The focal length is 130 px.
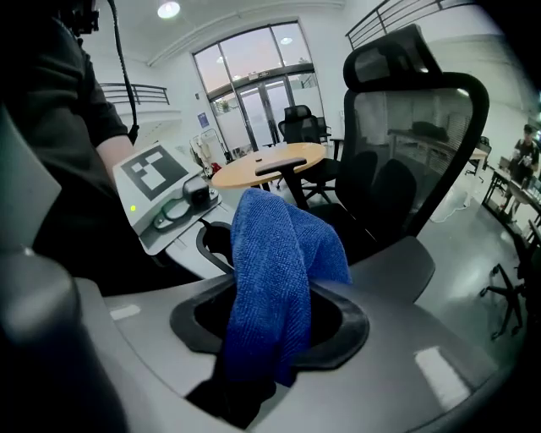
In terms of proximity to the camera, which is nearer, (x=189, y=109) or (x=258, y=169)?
(x=258, y=169)

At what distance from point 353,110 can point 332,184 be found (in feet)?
5.16

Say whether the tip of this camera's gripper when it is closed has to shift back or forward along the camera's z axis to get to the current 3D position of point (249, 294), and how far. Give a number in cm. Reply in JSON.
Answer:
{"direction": "back", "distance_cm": 4.2}

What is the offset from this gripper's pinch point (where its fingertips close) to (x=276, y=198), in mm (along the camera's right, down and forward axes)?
(12, -65, 5)

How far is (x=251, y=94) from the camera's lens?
3.26m

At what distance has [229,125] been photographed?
12.666ft

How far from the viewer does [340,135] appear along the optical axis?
3649mm

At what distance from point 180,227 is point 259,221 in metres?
0.09

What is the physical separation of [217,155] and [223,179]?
394.7 cm

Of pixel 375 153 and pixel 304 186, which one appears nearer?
pixel 375 153

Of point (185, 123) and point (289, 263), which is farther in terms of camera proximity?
point (185, 123)

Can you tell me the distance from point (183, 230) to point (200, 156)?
4767 mm

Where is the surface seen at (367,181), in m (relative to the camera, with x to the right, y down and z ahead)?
(0.349, -0.111, 0.390)

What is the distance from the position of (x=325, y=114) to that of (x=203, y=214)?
4829 millimetres

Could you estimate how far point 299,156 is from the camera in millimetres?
850

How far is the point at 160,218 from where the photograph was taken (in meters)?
0.10

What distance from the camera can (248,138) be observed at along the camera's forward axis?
162.72 inches

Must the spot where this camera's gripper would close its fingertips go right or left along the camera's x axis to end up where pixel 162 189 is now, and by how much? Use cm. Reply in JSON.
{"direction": "left", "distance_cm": 9.8}

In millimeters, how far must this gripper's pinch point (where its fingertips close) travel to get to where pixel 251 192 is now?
74

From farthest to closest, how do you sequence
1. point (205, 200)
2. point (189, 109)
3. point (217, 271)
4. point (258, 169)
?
1. point (189, 109)
2. point (258, 169)
3. point (205, 200)
4. point (217, 271)

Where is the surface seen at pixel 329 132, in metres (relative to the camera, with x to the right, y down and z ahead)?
(1.920, -2.625, 3.569)

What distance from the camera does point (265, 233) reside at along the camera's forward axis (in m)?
0.09

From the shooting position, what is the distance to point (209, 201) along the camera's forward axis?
5.53 inches

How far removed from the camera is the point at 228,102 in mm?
3404

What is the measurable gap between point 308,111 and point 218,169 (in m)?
3.80

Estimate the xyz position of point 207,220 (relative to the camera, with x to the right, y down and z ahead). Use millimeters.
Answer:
(-72, 9, 136)

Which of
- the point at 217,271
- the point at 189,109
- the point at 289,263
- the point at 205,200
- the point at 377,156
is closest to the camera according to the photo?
the point at 289,263
